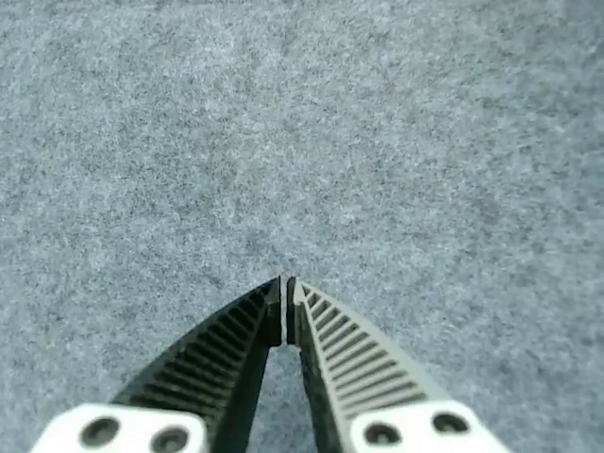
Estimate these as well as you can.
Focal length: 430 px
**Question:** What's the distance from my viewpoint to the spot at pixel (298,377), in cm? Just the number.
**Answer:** 14

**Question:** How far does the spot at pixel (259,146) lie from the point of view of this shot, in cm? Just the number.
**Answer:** 16

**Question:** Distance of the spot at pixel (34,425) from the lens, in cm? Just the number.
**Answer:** 16

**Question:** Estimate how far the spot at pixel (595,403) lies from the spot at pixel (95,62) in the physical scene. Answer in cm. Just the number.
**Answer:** 22

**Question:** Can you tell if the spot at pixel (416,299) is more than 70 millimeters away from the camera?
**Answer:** Yes

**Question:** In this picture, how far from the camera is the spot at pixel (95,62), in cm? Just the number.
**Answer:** 18

